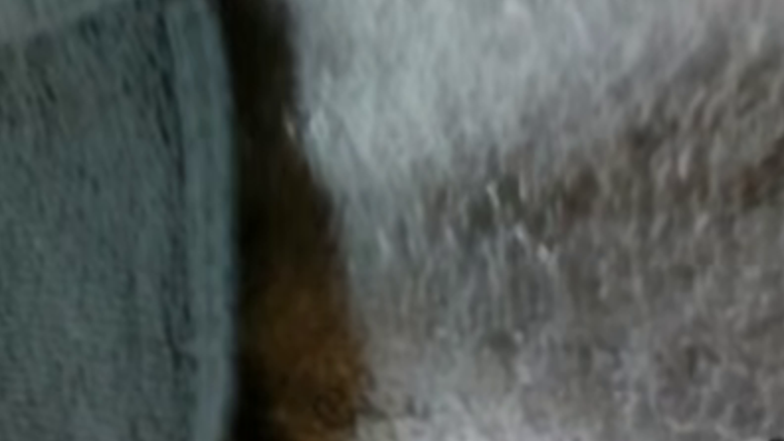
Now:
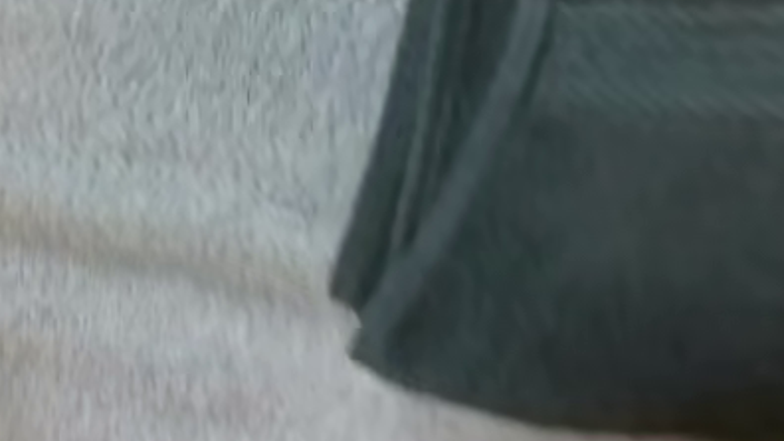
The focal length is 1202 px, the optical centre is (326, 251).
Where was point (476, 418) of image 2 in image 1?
out of view
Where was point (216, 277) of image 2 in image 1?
out of view
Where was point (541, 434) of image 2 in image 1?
out of view
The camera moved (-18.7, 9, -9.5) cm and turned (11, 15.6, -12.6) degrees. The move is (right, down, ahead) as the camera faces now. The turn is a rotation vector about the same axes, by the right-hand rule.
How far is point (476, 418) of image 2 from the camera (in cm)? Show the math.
Match in image 1: out of view, so can't triangulate
Depth ≈ 29.0 cm
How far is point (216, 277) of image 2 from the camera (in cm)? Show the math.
Match in image 1: out of view, so can't triangulate
Depth ≈ 32.5 cm
